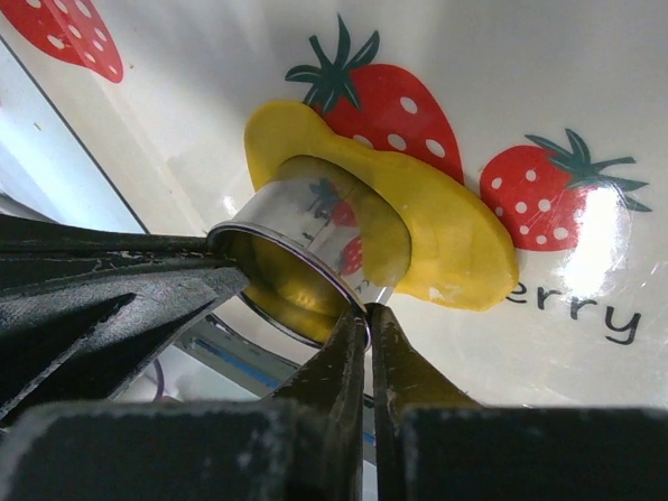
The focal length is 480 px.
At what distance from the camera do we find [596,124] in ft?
0.309

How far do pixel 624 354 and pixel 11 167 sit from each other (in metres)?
0.442

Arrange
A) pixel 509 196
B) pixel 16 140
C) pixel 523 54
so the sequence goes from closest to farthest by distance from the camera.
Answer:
1. pixel 523 54
2. pixel 509 196
3. pixel 16 140

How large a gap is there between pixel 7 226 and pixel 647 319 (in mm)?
177

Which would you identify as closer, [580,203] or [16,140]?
[580,203]

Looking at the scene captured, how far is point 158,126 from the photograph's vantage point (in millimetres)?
204

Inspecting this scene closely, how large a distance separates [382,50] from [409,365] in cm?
7.3

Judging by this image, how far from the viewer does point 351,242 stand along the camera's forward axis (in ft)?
0.450

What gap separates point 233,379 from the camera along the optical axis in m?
0.472

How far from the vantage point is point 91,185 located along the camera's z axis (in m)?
0.318

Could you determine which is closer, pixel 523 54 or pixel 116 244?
pixel 523 54

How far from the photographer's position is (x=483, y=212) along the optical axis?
0.412ft

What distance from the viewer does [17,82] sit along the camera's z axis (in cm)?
26.7

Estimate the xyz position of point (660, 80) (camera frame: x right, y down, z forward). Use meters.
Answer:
(0.059, -0.031, 0.082)

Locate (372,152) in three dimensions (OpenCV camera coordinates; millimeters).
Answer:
(11, -28, 137)

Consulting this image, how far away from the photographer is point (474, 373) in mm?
196

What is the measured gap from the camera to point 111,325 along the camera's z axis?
0.152 meters

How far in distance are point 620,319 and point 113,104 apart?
0.210 metres

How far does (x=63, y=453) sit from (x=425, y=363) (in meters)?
0.073

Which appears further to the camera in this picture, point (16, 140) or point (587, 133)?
point (16, 140)

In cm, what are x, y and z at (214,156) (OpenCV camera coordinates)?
(-4.7, -3.7, 19.5)

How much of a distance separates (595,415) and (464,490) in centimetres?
1.1

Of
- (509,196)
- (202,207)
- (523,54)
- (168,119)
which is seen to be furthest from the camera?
(202,207)
